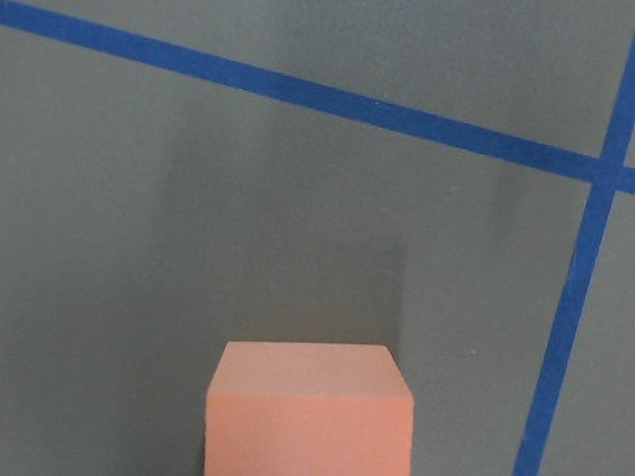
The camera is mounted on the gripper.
1. What is the depth value of point (211, 188)?
About 9.4in.
2. For this image, determine the depth of point (166, 153).
Maybe 9.4in.
3. How far away does point (599, 438) sit from the point where this was shot?
10.0in or so.
4. Can you tell how far point (364, 197) is from the camera?
Close to 9.5in.
5. i need the depth for point (94, 287)
The camera is 9.5in from point (94, 287).
6. Not the pixel distance, the real one: how far is point (94, 287) from point (166, 153)?
Roughly 2.3in.
7. I'd like the distance from the camera to point (545, 334).
That's 9.8in.
